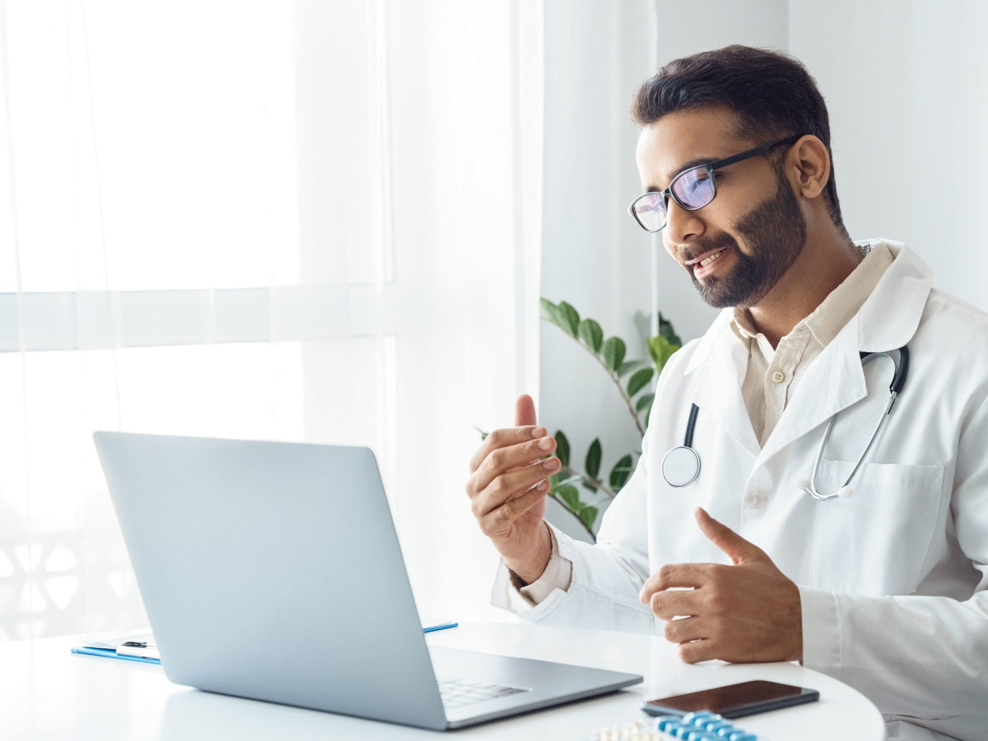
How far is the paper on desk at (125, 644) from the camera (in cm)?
139.9
